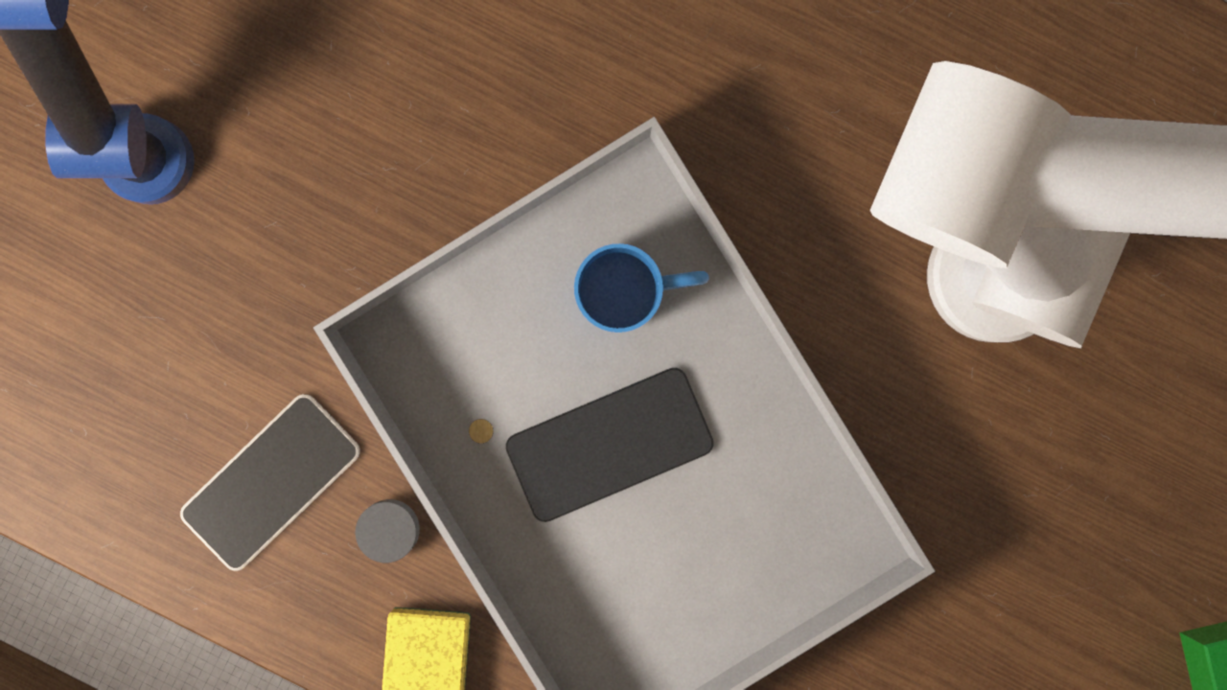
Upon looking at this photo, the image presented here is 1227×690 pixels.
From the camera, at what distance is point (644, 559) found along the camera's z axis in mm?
1440

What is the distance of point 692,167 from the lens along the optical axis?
4.729ft

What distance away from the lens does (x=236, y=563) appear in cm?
143.5

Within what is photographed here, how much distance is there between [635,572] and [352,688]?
0.242 metres

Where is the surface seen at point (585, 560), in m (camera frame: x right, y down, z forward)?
(-0.022, 0.170, 1.440)

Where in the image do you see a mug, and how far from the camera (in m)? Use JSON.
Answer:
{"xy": [624, 287], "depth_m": 1.435}

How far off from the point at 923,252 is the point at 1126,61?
8.65 inches

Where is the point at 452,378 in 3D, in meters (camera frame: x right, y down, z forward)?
(-0.127, 0.026, 1.439)

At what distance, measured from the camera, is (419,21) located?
1.440 m

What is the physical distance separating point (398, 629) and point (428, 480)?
0.117m

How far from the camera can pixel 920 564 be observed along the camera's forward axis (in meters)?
1.384

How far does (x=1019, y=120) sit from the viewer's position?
0.950 m

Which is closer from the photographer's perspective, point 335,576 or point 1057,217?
point 1057,217

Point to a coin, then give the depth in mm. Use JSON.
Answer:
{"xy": [480, 430], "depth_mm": 1438}

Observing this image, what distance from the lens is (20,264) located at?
1.442m

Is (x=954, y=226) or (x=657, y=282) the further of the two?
(x=657, y=282)

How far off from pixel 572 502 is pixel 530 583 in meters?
0.073

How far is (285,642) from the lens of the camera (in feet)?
4.737

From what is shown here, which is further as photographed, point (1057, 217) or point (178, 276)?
point (178, 276)
